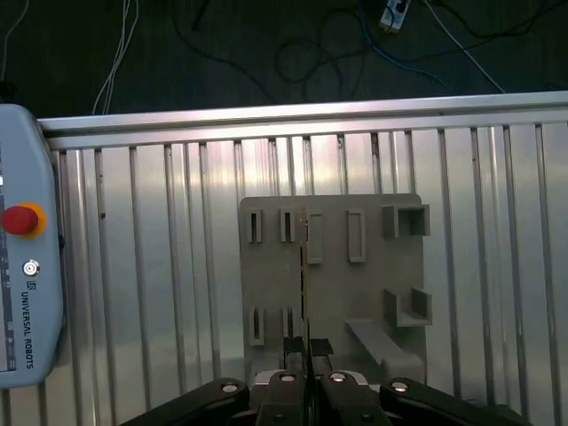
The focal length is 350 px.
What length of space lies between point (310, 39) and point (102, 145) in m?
1.034

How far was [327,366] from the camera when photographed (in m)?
0.126

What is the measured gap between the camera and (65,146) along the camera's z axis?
1.294ft

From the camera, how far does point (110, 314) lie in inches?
15.67

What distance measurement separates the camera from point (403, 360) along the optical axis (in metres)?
0.262

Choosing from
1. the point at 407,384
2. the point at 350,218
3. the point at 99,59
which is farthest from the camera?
the point at 99,59

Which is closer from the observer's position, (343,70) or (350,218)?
(350,218)

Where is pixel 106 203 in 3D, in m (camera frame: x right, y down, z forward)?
(-0.201, -0.017, 0.398)

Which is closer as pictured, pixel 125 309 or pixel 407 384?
pixel 407 384

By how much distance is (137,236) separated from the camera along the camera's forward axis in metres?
0.402

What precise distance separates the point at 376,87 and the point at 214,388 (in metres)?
1.296

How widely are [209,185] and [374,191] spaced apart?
0.628 feet

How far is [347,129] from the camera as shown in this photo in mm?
406

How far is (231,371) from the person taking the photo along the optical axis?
0.399 meters

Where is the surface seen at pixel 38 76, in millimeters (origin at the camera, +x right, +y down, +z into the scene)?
(-853, -495, 1216)

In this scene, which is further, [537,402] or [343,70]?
[343,70]

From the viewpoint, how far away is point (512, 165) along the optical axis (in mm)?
412

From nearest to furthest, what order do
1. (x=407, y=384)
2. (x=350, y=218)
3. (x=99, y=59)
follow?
(x=407, y=384), (x=350, y=218), (x=99, y=59)

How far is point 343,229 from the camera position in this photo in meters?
0.396

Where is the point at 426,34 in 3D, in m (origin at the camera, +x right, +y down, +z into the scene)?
(0.517, -0.661, 1.251)

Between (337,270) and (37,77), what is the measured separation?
53.11 inches

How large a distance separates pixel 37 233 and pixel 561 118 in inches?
23.70

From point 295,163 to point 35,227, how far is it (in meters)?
0.282
